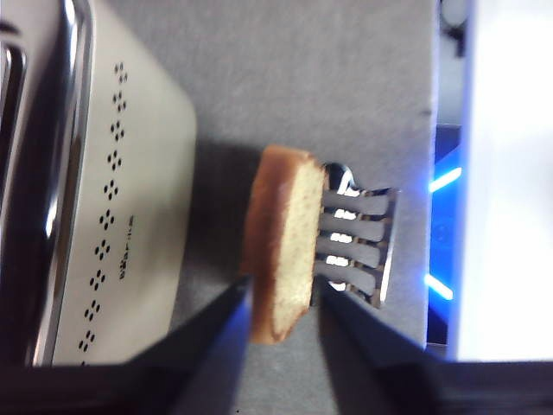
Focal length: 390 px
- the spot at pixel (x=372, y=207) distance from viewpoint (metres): 0.316
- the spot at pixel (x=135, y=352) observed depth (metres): 0.231
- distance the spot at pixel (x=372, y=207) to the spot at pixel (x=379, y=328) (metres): 0.231
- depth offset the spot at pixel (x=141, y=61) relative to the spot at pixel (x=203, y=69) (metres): -0.123
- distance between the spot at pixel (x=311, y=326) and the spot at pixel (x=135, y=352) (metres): 0.138
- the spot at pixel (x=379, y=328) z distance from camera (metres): 0.093
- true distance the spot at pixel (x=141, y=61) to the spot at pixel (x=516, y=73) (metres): 0.287
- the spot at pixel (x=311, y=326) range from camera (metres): 0.314
